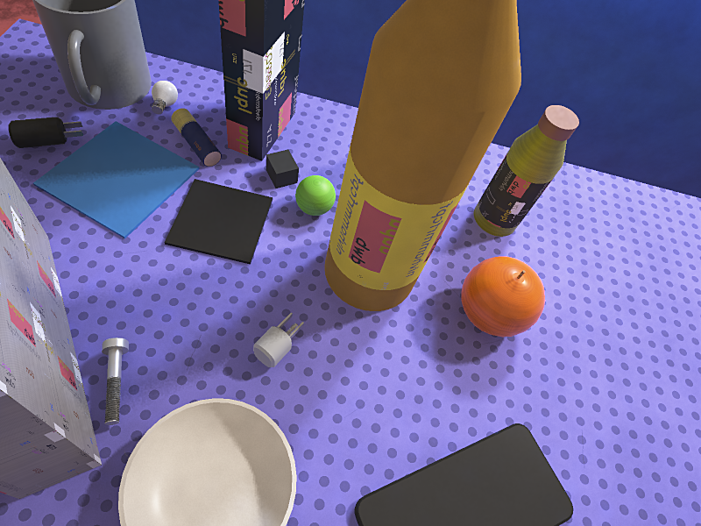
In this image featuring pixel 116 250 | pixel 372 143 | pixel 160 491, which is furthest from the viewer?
pixel 116 250

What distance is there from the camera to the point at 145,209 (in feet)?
1.540

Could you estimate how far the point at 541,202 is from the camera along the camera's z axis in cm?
56.4

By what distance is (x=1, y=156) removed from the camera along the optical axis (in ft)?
1.574

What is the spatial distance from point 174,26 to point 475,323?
764 mm

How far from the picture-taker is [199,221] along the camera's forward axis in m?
0.472

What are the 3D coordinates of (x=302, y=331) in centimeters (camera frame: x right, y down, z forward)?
(-4.2, 6.0, 43.2)

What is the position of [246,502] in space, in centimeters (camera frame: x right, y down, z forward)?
(-7.3, 17.0, 35.1)

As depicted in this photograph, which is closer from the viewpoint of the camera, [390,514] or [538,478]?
[390,514]

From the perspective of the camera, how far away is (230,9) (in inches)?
15.69

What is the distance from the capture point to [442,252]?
1.652 feet

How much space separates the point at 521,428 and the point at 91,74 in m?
0.522

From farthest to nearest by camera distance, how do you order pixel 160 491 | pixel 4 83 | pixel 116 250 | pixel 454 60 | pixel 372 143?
pixel 4 83, pixel 116 250, pixel 160 491, pixel 372 143, pixel 454 60

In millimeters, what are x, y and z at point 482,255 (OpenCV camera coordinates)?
(135, -8, 509)

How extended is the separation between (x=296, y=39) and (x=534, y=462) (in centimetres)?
43.5

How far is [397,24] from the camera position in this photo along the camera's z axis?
26.2cm

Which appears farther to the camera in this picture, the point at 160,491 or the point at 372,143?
the point at 160,491

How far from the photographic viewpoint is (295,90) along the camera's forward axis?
54.6 centimetres

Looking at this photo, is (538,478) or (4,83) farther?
(4,83)

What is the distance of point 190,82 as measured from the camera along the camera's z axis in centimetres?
57.7

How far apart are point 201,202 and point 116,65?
0.166 meters

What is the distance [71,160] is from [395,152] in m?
0.358

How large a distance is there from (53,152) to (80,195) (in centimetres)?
6.6
